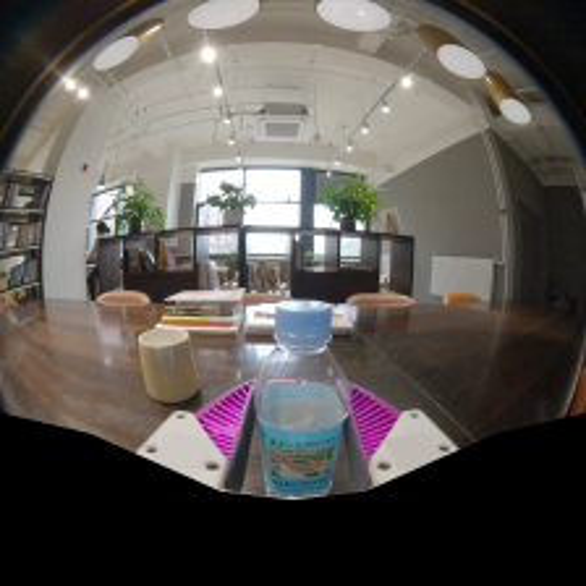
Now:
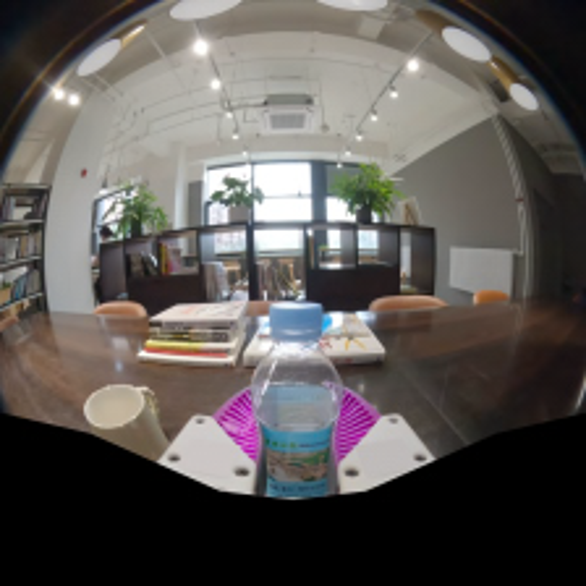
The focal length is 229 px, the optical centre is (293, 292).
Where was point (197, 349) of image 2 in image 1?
[206, 321]
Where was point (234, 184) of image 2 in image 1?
[229, 189]
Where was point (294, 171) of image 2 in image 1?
[284, 177]
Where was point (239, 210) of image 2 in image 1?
[233, 214]
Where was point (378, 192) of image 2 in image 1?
[361, 202]
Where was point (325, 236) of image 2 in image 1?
[311, 242]
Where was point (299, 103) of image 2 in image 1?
[294, 113]
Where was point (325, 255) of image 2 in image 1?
[311, 259]
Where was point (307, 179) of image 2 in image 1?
[297, 186]
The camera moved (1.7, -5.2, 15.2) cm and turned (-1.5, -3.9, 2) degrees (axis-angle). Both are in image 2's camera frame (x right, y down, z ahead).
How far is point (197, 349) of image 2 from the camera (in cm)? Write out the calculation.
Same point in image 1: (206, 321)
Lens distortion: too large to triangulate
Depth: about 45.8 cm
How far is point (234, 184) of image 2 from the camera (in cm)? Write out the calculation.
Same point in image 1: (229, 189)
Lens distortion: too large to triangulate
Depth: about 161.3 cm
